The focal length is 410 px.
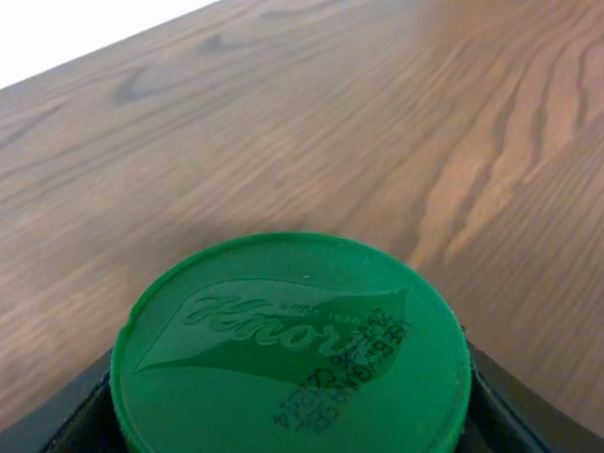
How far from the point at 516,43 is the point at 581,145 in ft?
0.430

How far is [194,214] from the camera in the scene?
237 millimetres

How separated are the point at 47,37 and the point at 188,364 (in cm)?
37.8

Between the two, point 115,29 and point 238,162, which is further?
point 115,29

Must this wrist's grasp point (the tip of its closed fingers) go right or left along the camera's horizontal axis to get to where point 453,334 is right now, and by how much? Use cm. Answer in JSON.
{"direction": "right", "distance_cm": 3.1}

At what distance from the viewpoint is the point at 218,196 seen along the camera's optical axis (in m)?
0.246

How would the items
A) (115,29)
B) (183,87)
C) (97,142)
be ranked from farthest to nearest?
1. (115,29)
2. (183,87)
3. (97,142)

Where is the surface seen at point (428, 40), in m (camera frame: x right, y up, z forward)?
(0.108, 0.159, 0.353)

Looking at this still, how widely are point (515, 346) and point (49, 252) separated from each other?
0.797 feet

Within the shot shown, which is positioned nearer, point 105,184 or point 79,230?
point 79,230

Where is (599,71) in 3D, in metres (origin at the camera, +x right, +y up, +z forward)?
(0.222, 0.116, 0.312)

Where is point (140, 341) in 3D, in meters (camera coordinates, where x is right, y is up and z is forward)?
(-0.029, -0.020, 0.071)

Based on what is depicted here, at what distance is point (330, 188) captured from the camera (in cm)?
24.7

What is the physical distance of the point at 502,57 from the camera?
1.085 feet

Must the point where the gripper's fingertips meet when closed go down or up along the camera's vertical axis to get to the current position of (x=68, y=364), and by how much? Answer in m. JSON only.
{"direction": "down", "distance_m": 0.029}

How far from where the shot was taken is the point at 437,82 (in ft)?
1.024

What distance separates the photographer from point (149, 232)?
0.230 meters

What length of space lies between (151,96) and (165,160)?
83 mm

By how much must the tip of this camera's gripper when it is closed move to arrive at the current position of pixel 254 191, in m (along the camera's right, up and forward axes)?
(-0.024, 0.055, 0.153)

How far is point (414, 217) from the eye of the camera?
0.230 meters

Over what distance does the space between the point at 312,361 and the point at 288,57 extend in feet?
1.065

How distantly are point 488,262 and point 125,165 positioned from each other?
0.228 metres

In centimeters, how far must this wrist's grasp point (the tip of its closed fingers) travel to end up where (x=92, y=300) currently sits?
15.0

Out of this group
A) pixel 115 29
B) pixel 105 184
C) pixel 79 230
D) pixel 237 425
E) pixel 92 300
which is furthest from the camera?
pixel 115 29

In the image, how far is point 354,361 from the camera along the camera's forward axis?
69mm

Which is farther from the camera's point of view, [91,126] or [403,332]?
[91,126]

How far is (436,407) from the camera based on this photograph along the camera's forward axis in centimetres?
6.4
